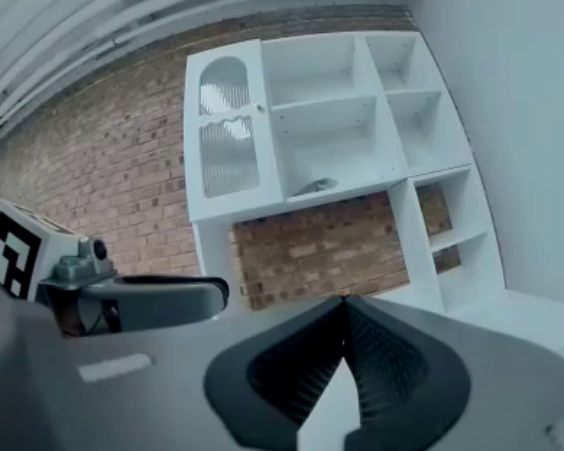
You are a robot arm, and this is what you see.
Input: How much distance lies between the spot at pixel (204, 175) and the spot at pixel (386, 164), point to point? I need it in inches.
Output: Best guess: 24.6 in.
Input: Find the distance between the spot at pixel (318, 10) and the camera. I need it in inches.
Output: Estimated at 37.8 in.
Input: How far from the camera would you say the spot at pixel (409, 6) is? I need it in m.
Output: It's roughly 0.836 m from the lens.
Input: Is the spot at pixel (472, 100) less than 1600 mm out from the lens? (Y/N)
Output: Y
